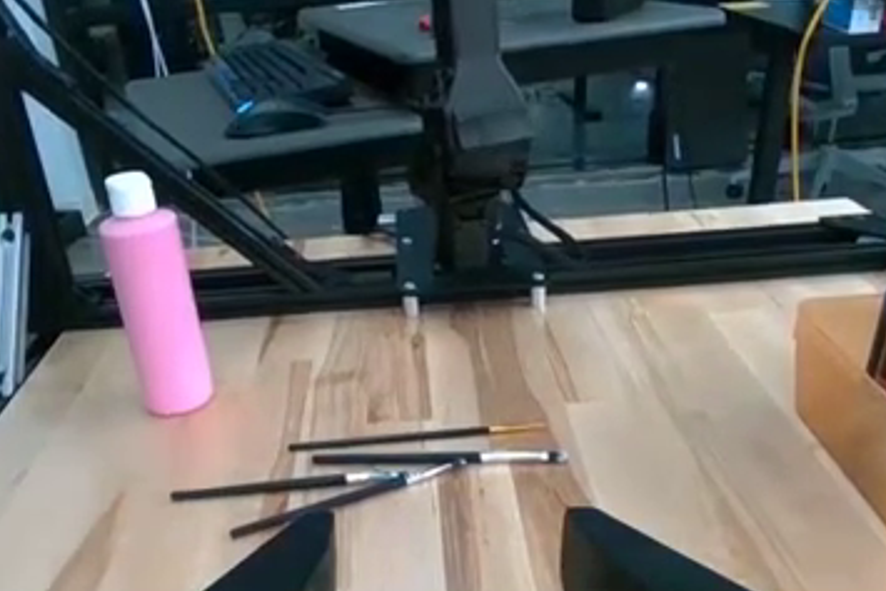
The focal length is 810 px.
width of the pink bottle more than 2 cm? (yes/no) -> yes
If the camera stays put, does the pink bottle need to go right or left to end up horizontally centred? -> right
